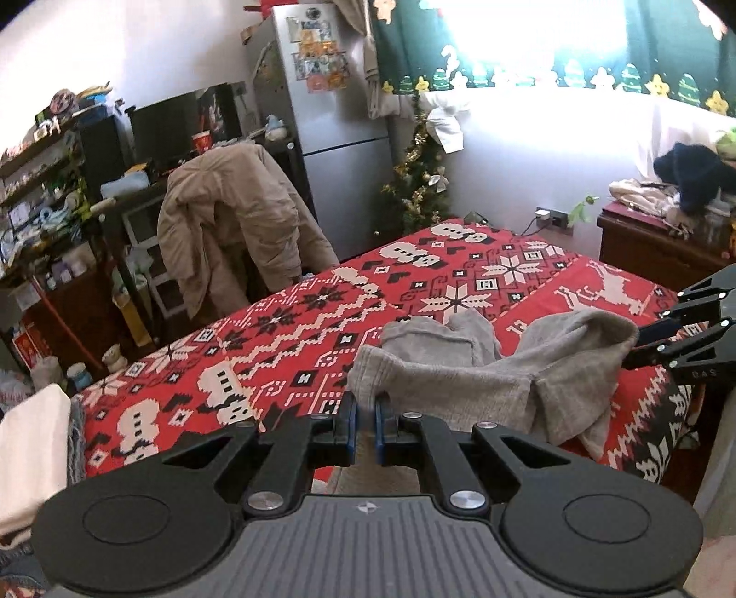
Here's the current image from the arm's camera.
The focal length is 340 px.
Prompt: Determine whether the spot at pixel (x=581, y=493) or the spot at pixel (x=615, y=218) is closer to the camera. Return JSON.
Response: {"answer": "spot at pixel (x=581, y=493)"}

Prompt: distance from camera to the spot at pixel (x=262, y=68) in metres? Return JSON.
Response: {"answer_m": 1.40}

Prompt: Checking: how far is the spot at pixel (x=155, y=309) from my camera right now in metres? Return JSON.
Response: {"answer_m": 1.63}

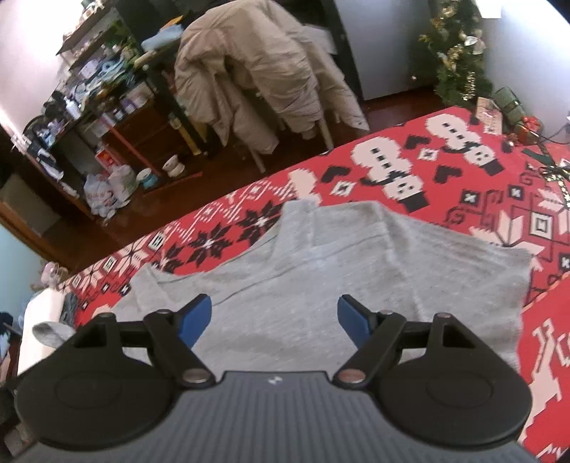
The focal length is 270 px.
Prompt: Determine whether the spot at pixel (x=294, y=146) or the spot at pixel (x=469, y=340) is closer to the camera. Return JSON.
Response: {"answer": "spot at pixel (x=469, y=340)"}

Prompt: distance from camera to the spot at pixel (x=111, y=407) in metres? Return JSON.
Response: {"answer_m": 0.04}

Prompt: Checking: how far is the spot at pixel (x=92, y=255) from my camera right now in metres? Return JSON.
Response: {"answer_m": 1.59}

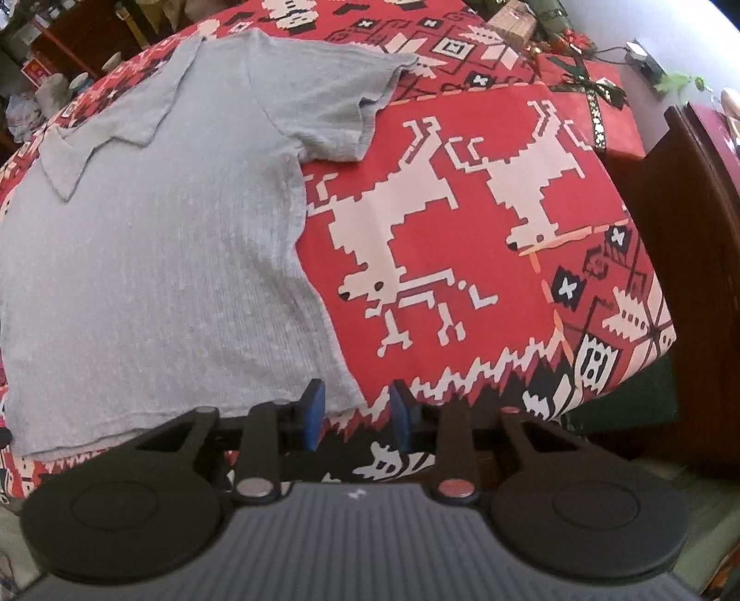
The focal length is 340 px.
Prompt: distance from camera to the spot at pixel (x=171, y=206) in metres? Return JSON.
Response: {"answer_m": 0.25}

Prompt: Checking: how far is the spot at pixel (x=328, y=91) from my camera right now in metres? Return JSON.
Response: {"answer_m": 0.26}

